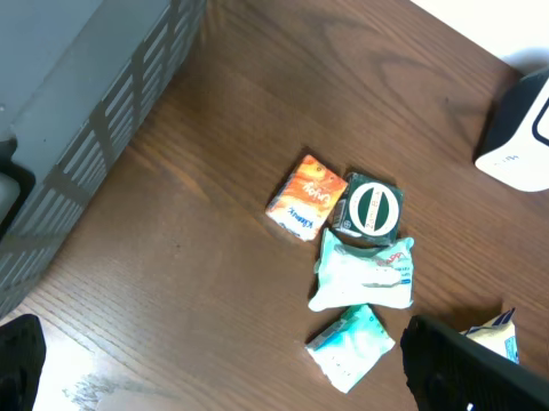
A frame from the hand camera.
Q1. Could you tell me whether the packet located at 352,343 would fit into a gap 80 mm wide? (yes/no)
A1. Yes.

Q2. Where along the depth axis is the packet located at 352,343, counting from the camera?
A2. About 357 mm.

